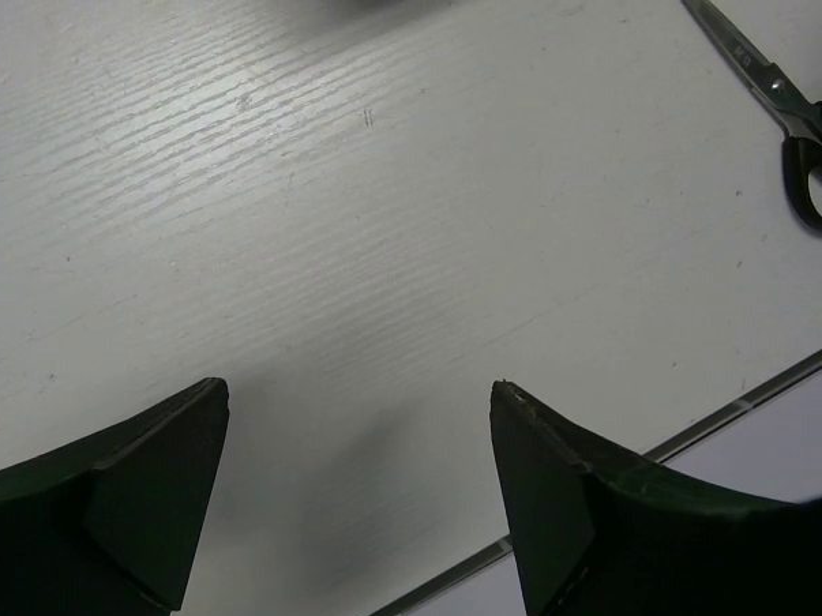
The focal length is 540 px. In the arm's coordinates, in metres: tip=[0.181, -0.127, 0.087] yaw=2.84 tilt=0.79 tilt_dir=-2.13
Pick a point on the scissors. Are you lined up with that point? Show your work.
Scissors: at (799, 116)
Spot straight below the gripper: (316, 349)
Gap right in the picture ≈ 0.236 m
Gap up in the picture ≈ 0.108 m
Picture right, in the arm's axes = (cos(yaw), sin(yaw)) = (cos(2.84), sin(2.84)) = (-0.955, 0.297)
Picture up, in the arm's axes = (-sin(yaw), cos(yaw)) = (-0.297, -0.955)
Move = gap right * picture right + gap up * picture up = 0.236 * (-0.955, 0.297) + 0.108 * (-0.297, -0.955) = (-0.257, -0.033) m
New position = tip + move = (0.181, -0.127) + (-0.257, -0.033) = (-0.076, -0.160) m
Distance to move = sqrt((-0.257)^2 + (-0.033)^2) = 0.259 m
Lined up (within 0.02 m)? 0.259 >= 0.02, so no
